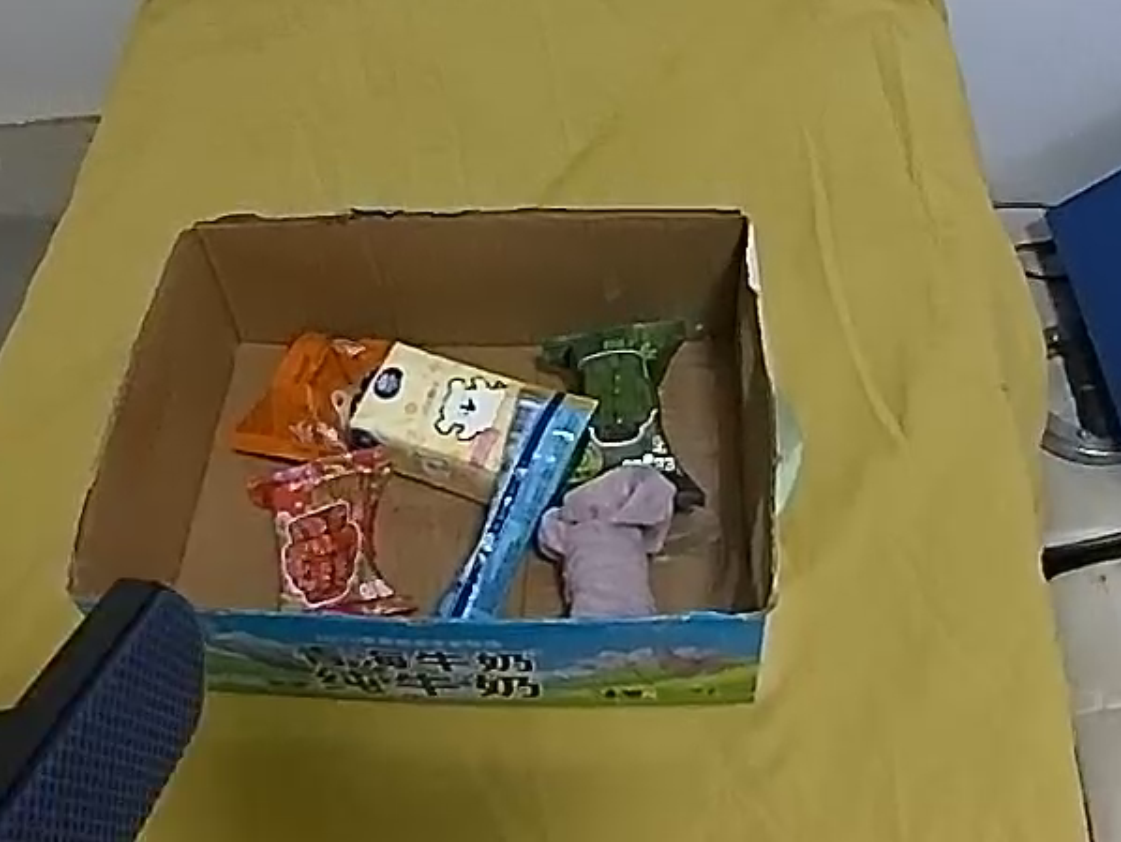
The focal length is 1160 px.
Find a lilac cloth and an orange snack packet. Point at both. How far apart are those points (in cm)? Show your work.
Lilac cloth: at (613, 541), depth ≈ 56.0 cm
Orange snack packet: at (304, 396), depth ≈ 63.0 cm
Gap across the image ≈ 19.0 cm
Depth gap = 63.0 - 56.0 = 7.0 cm
Total distance = √(gap across the image² + depth gap²) = √(19.0² + 7.0²) = 20.2 cm
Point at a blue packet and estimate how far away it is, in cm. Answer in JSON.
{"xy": [523, 509], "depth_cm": 58.9}
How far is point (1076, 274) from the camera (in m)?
1.093
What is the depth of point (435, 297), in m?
0.687
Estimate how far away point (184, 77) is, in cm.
90.5
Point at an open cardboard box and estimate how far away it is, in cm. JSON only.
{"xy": [135, 415], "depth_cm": 56.6}
